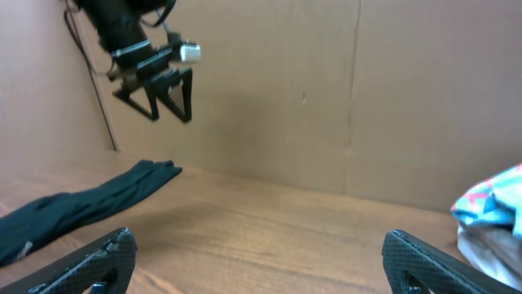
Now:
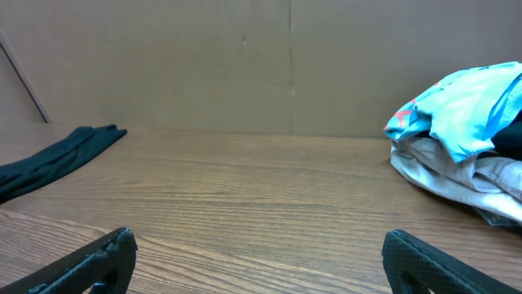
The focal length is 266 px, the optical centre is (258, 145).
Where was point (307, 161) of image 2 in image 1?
[359, 229]
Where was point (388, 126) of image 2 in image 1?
[456, 206]
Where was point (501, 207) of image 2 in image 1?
out of view
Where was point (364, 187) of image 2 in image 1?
hidden
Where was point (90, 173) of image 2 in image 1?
[147, 211]
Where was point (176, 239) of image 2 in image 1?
out of view
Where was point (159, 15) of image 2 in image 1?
[226, 70]
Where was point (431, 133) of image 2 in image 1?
[516, 233]
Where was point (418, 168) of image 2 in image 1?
[495, 263]
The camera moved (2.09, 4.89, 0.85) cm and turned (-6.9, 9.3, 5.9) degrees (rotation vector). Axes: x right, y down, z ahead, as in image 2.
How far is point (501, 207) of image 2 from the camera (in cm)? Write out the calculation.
In image 1: out of view, so can't triangulate
Depth by eye: about 30.0 cm
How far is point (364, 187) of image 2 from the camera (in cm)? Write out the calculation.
In image 1: hidden, so can't triangulate
Depth by eye: about 43.1 cm
